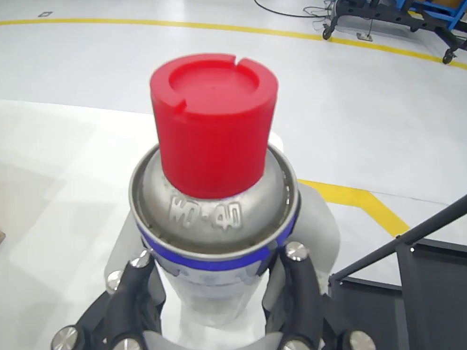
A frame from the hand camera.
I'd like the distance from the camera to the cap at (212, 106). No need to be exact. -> 5 cm
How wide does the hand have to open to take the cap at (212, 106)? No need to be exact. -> 3 cm
